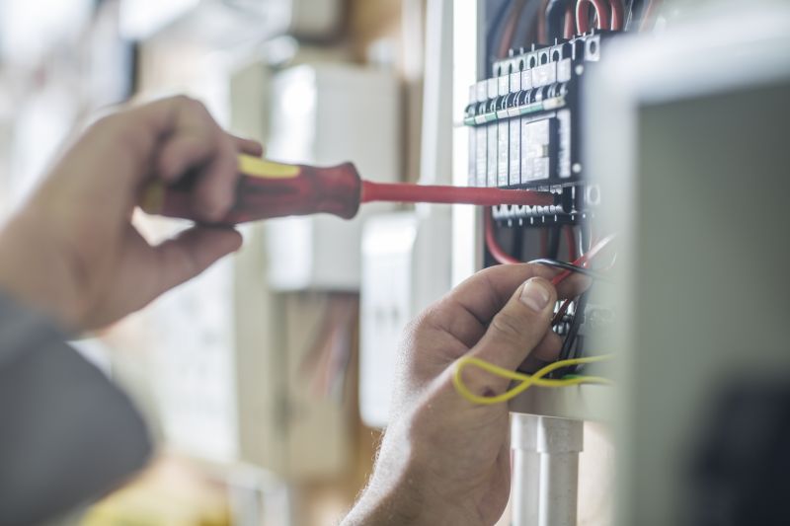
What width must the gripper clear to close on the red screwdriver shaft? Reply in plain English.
Something like 8 mm.
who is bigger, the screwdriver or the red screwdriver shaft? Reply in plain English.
I'd go with the screwdriver.
